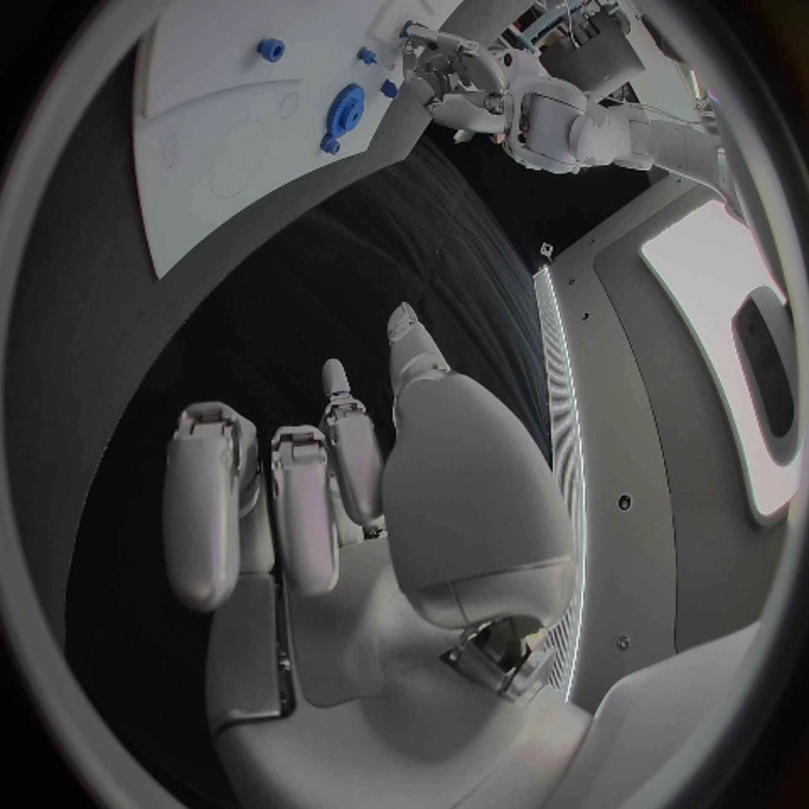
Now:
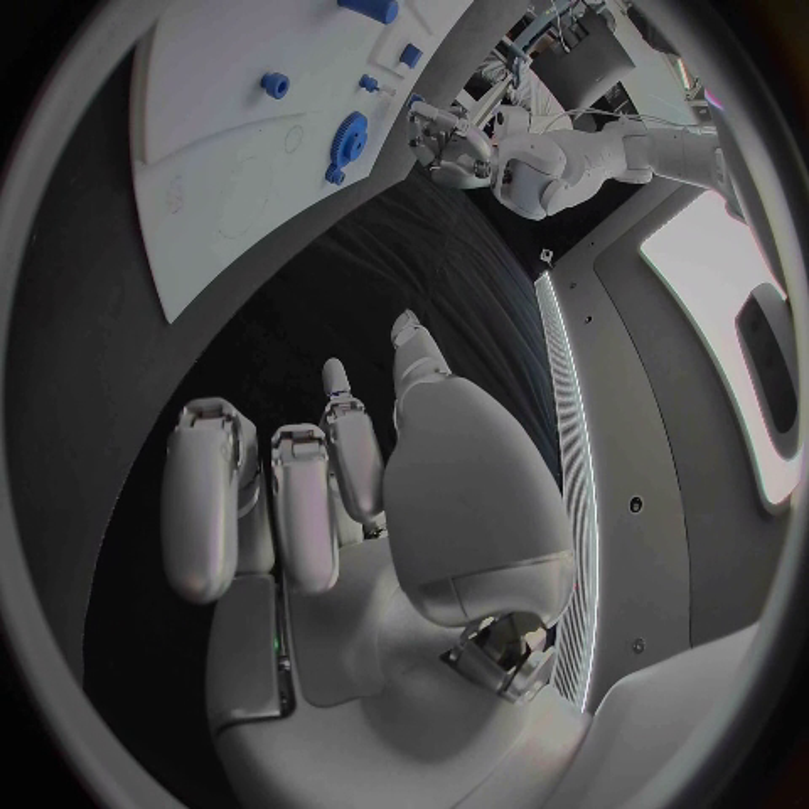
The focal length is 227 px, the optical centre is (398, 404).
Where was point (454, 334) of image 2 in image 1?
[449, 318]
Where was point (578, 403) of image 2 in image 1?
[572, 397]
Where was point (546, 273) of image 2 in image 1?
[546, 268]
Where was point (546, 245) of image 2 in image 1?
[547, 239]
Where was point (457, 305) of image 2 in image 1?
[453, 290]
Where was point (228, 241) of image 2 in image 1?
[220, 201]
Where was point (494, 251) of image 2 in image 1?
[494, 241]
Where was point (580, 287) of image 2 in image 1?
[579, 283]
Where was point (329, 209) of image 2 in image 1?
[325, 181]
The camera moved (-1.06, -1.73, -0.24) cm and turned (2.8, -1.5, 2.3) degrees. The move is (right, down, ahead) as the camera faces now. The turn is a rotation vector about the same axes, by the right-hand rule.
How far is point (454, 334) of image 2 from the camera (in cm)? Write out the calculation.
In image 1: (449, 318)
Lens distortion: too large to triangulate
Depth ≈ 97.1 cm
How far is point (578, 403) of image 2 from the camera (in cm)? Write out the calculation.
In image 1: (572, 397)
Lens distortion: too large to triangulate
Depth ≈ 145.2 cm
